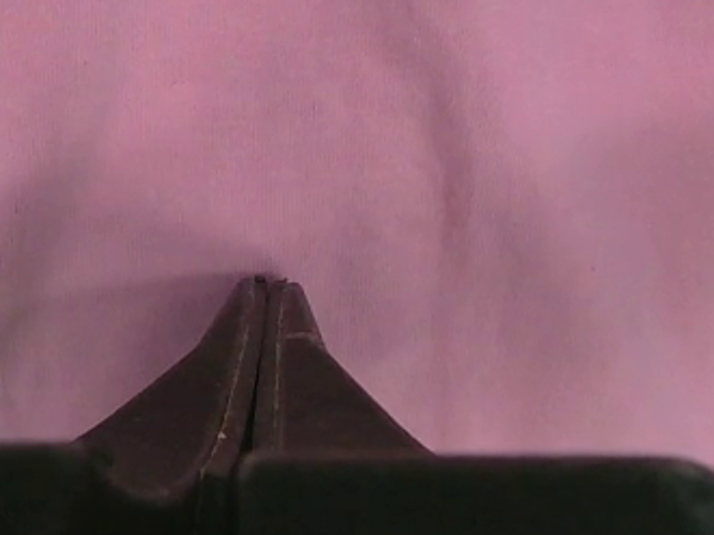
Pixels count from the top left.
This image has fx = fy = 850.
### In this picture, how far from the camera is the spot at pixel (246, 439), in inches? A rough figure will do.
3 inches

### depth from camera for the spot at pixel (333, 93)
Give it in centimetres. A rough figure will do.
14 centimetres

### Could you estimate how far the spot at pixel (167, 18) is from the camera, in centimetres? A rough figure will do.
13 centimetres

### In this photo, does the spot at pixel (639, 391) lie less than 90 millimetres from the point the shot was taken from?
Nope

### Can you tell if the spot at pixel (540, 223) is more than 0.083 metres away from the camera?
Yep

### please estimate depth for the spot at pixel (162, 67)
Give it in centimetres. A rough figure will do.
13 centimetres

